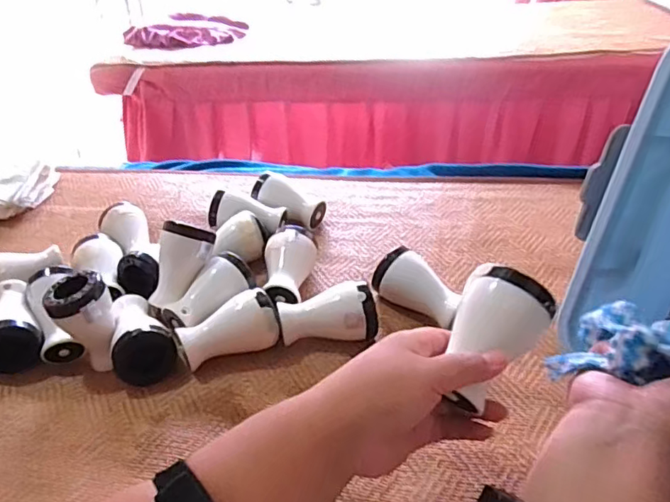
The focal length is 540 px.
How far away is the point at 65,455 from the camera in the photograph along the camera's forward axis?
0.423 m

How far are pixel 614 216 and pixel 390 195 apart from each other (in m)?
0.336

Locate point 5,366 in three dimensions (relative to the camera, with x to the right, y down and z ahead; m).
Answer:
(-0.324, 0.113, 0.498)

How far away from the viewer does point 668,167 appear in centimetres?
49.3

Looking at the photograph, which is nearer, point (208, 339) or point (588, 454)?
point (588, 454)

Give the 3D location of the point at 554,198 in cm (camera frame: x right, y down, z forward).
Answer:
(29.2, -7.2, 78.1)

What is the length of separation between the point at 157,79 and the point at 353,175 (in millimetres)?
694

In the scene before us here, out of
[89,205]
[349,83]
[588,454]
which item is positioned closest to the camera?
[588,454]

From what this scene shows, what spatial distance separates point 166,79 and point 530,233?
95.4cm

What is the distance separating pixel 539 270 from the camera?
65.2 centimetres

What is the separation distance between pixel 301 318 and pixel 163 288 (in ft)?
0.519

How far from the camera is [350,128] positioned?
1.347 meters

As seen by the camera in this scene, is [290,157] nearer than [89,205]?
No

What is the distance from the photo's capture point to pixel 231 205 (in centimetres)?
67.0

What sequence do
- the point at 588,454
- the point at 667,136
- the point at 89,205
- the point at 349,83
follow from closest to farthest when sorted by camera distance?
the point at 588,454, the point at 667,136, the point at 89,205, the point at 349,83

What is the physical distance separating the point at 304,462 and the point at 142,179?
2.026 feet

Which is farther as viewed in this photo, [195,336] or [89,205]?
[89,205]

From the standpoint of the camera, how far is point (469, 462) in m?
0.449

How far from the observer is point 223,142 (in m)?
1.361

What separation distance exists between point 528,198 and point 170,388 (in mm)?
546

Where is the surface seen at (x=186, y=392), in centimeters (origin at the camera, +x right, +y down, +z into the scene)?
(-13.8, 12.9, 48.5)

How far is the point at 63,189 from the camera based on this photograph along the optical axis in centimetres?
78.2

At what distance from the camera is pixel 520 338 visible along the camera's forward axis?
1.257 ft
